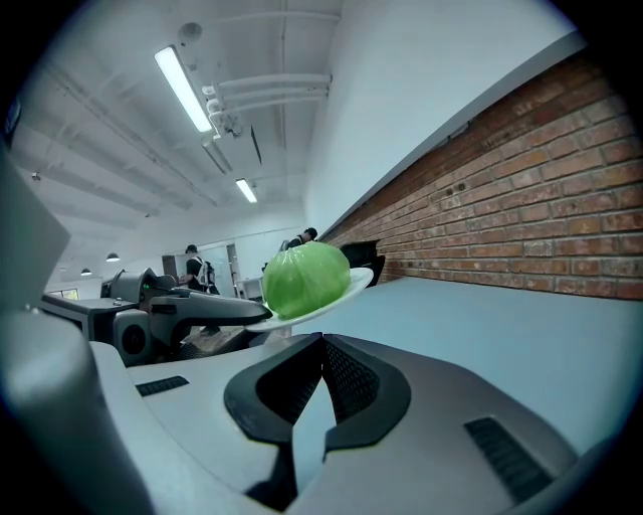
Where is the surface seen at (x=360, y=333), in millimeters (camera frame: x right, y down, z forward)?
(109, 223, 420)

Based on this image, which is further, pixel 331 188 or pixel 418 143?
pixel 331 188

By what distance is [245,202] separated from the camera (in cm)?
434.3

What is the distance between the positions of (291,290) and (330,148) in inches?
75.29

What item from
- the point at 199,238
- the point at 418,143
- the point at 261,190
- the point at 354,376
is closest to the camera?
the point at 354,376

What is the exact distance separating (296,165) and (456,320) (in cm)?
351.6

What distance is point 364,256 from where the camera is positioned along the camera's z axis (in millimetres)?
964

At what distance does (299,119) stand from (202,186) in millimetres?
2926

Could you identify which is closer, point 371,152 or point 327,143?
point 371,152

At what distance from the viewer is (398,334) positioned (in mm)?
366

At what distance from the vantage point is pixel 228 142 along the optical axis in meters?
1.54

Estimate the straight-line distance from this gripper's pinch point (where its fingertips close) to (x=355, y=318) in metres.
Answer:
0.48

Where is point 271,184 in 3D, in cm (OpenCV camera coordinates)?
(-130.9, -186.7, 349.7)

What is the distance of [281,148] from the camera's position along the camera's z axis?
2.33 meters

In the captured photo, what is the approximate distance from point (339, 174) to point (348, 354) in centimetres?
168.4

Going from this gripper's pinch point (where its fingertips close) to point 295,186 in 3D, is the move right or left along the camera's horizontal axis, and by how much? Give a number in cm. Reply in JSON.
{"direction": "left", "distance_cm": 74.7}

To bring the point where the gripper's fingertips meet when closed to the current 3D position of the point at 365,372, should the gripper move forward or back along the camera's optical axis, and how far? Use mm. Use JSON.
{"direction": "back", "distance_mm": 42}

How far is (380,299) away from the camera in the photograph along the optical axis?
26.34 inches

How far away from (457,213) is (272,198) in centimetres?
463.9

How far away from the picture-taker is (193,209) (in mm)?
3955

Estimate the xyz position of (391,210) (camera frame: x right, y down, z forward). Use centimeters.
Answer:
(48.2, -34.2, 100.6)

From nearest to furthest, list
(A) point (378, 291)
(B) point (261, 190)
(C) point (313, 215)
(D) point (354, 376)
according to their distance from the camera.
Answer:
(D) point (354, 376), (A) point (378, 291), (C) point (313, 215), (B) point (261, 190)

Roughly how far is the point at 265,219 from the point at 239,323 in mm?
4880

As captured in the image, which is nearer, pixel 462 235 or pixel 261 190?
pixel 462 235

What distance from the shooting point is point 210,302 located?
108 mm

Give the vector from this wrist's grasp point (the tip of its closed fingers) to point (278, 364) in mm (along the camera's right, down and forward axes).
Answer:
(-15, 0, -41)

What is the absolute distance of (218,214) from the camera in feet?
13.71
